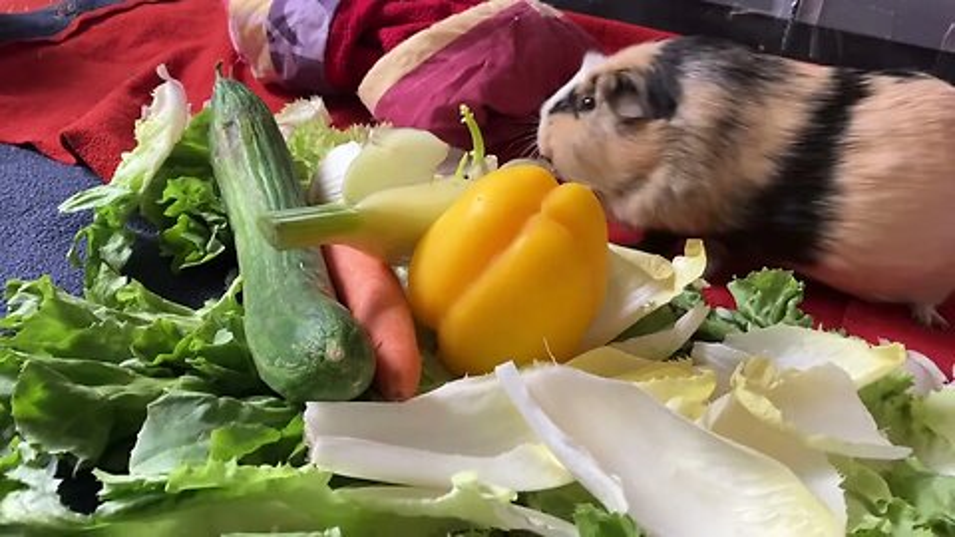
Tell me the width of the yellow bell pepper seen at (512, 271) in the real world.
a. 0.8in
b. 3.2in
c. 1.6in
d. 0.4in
b
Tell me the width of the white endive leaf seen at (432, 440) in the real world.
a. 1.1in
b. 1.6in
b
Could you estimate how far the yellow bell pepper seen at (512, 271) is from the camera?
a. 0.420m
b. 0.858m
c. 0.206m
b
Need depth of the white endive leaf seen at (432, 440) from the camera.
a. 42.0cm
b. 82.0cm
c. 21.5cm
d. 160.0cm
b
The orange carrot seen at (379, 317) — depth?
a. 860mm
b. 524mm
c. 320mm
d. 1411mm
a
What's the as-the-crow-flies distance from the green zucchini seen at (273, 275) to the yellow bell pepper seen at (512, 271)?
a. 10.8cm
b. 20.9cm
a
